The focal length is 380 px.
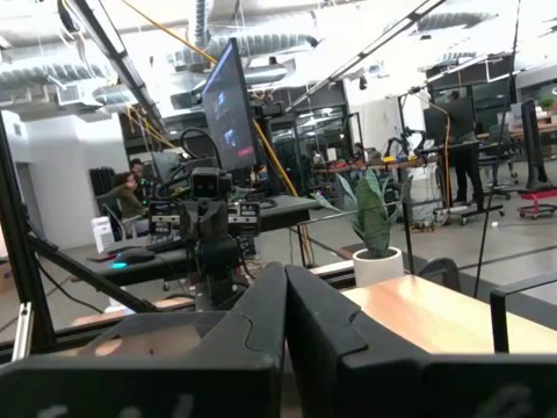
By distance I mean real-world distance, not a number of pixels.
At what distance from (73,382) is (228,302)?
757 mm

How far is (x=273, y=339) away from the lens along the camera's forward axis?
2.50 inches

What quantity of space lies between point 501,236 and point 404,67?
2.630 meters

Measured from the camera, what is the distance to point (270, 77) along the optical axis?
4.944m

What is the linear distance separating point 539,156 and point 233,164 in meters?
4.110

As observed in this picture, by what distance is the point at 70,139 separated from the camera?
15.618 feet

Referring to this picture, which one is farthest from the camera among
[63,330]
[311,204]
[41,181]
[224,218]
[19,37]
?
[41,181]

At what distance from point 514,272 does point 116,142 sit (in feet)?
14.887

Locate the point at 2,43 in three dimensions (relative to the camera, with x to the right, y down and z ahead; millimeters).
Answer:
(-2732, -1643, 3525)

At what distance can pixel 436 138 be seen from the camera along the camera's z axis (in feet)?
14.251

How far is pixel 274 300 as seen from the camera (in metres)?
0.080

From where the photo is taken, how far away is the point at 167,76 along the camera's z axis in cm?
434.2

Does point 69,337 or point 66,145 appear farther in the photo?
point 66,145

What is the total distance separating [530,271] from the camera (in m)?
2.676

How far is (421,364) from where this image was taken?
0.036 metres

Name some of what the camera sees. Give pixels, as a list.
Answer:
- person (130, 191)

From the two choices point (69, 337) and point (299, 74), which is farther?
point (299, 74)

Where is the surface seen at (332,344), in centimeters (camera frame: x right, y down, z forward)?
(0.9, 2.2, 6.3)
